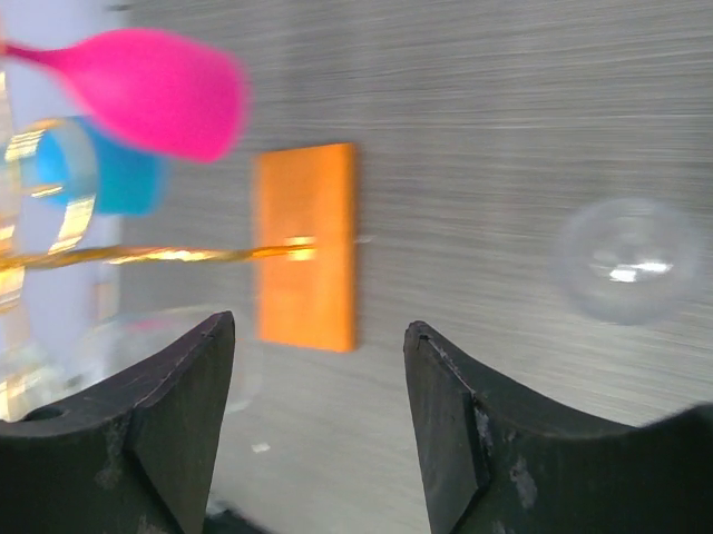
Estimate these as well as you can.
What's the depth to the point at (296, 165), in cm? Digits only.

50.3

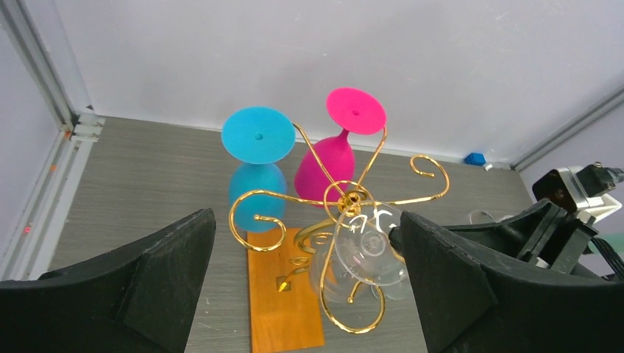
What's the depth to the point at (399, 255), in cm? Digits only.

25.7

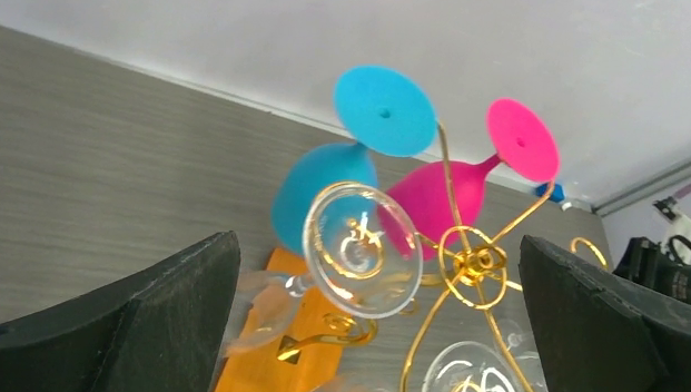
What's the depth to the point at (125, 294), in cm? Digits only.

9.7

